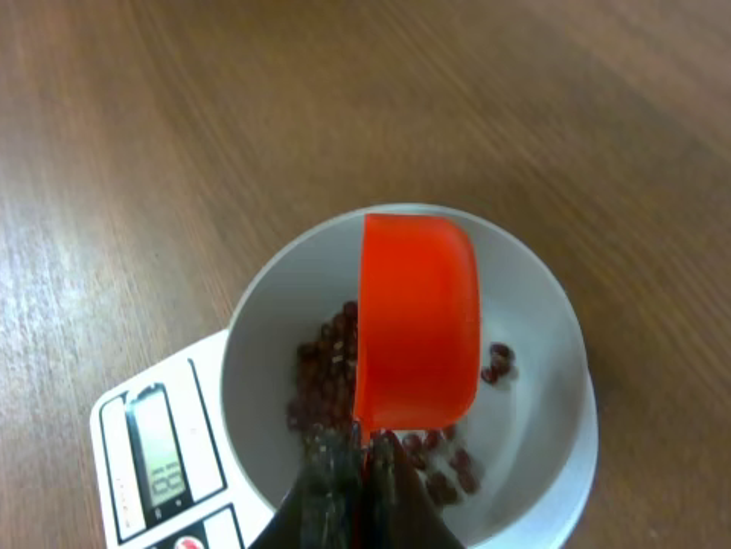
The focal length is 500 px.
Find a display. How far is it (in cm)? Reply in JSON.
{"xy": [165, 487], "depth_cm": 22.2}
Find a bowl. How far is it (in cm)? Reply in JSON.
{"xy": [527, 427], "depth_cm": 18.1}
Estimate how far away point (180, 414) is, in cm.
23.5
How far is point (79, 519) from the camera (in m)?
0.239
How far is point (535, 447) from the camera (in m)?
0.167
